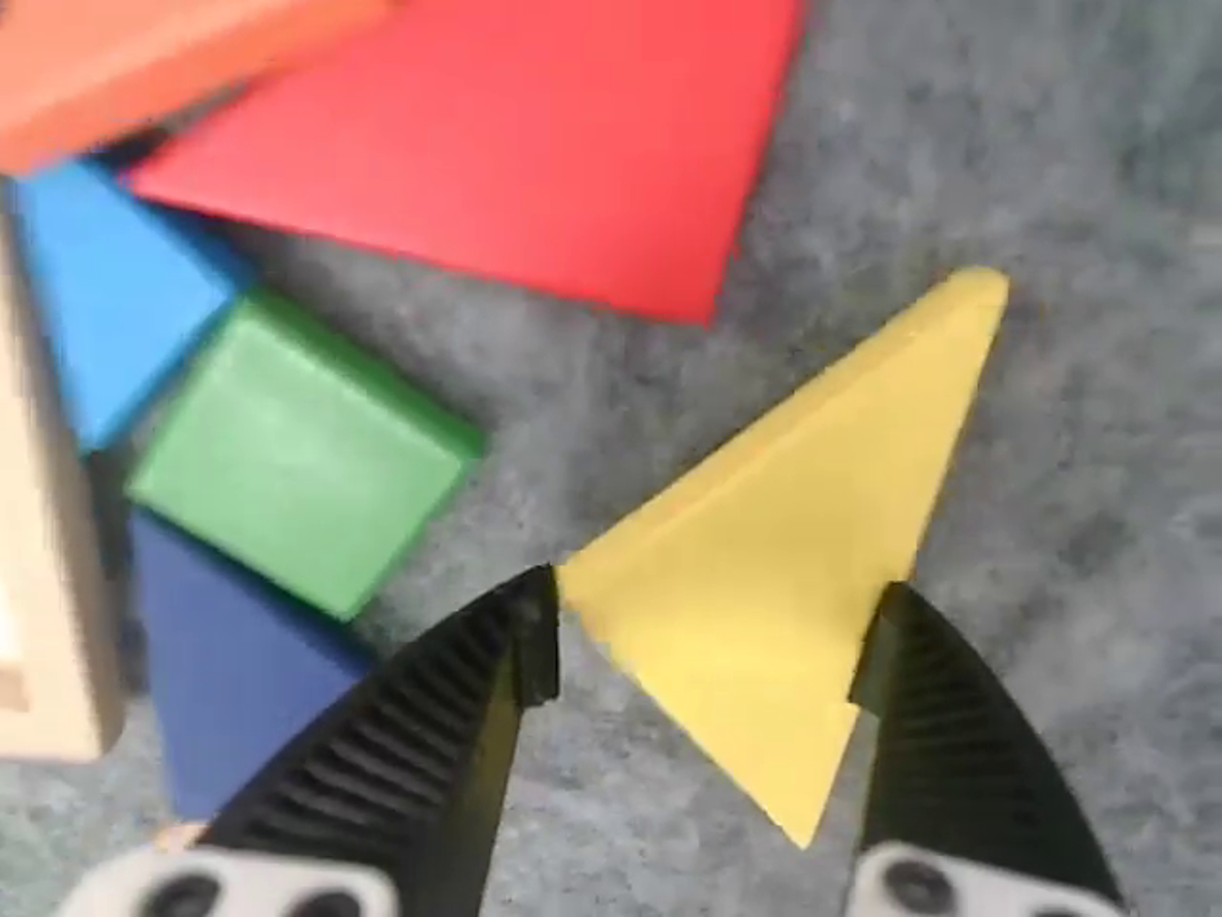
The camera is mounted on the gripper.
object width the green square near (x=298, y=457): 34 mm
